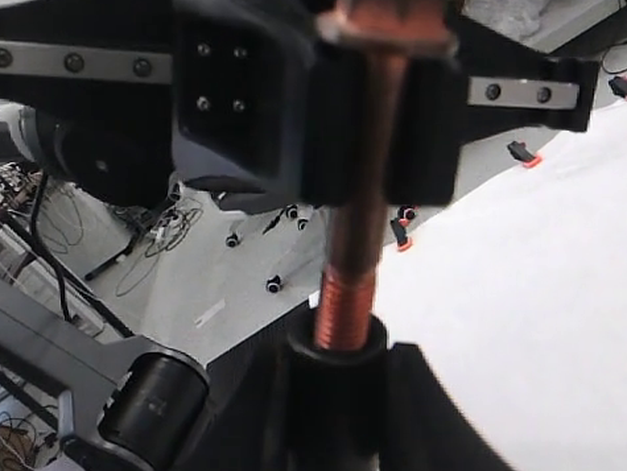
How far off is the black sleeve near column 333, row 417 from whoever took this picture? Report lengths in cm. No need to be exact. About 10 centimeters
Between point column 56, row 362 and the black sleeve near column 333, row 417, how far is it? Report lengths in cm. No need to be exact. About 45 centimeters
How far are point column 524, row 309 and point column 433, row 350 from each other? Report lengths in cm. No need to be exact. About 9 centimeters
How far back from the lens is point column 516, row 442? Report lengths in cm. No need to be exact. About 47 centimeters
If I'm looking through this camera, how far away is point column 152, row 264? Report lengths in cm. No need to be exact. About 396 centimeters
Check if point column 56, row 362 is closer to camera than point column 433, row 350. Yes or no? Yes
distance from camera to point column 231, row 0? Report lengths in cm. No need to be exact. About 11 centimeters
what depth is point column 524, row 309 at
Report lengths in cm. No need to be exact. About 56 centimeters
